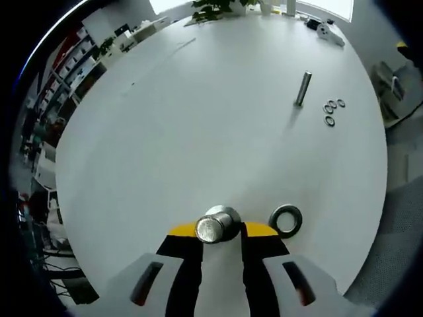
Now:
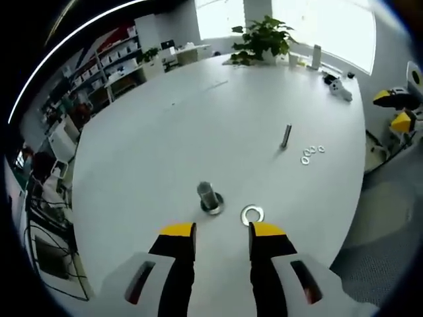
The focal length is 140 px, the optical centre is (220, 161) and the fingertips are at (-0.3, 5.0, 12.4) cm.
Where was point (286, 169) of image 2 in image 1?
[311, 134]
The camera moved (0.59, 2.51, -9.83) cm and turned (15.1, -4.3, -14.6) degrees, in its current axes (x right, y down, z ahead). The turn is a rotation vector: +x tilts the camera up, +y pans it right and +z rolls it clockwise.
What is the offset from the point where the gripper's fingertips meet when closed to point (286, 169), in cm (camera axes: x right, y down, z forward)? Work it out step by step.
Match in image 1: (311, 134)
Lens distortion: too large to triangulate
Depth by eye ≈ 24.3 cm
Right of the camera ≈ 12.4 cm
Down from the camera ≈ 1.6 cm
Offset = (right, down, depth) − fingertips = (12.4, 1.6, 24.3) − (-0.3, 5.0, 12.4) = (12.7, -3.4, 11.9) cm
Would the fingertips close on that exact spot? no
